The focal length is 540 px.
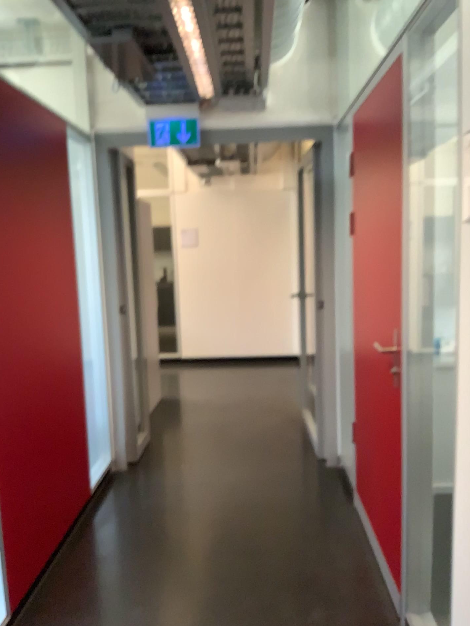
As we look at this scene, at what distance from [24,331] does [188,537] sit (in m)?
1.31

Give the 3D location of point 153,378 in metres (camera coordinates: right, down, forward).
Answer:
(-0.71, 0.58, 4.70)

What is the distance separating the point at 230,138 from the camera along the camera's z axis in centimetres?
336

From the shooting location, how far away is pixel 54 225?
8.59ft

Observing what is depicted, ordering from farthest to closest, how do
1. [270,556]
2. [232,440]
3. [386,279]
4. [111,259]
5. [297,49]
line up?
[232,440] > [111,259] > [297,49] > [270,556] > [386,279]

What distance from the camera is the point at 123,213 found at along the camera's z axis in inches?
146

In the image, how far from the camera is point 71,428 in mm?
2794

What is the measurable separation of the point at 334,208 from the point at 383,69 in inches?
53.7

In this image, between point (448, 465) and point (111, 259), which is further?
point (111, 259)

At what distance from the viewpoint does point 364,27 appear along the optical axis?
312 centimetres

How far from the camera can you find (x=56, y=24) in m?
3.39

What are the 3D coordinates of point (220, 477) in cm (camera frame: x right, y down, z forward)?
(-9, 104, 338)

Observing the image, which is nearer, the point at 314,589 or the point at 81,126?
the point at 314,589

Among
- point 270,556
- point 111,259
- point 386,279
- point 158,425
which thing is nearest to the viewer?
point 386,279

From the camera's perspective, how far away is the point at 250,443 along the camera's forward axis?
13.0 feet

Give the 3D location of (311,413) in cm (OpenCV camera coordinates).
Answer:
(56, 73, 387)

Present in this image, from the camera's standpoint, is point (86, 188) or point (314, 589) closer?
point (314, 589)

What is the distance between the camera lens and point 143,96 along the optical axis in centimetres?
326

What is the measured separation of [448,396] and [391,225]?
0.66 metres

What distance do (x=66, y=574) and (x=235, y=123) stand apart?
262 cm

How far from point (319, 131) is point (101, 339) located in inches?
75.4

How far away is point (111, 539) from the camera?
2.70 metres

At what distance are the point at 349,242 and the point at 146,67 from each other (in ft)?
4.44
